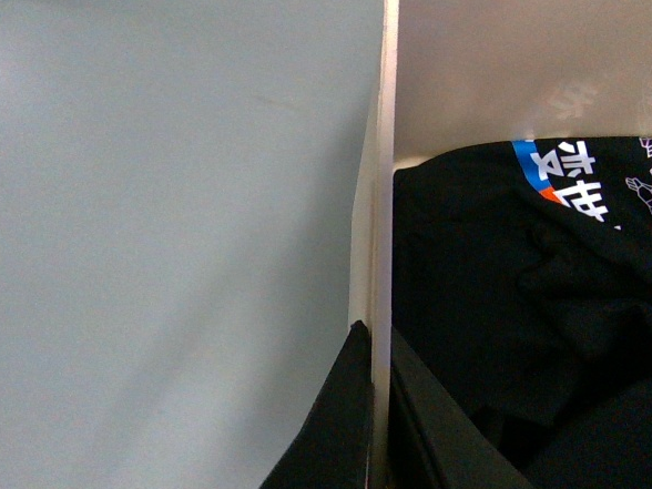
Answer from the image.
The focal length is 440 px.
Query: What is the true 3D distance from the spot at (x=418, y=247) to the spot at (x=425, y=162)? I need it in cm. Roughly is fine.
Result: 6 centimeters
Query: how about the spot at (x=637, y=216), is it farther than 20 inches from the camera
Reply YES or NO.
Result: NO
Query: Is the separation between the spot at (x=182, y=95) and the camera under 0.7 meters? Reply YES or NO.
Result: YES
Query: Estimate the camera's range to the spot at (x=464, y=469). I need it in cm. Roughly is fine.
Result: 6 centimeters
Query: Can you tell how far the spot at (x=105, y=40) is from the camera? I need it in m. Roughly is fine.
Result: 0.40 meters
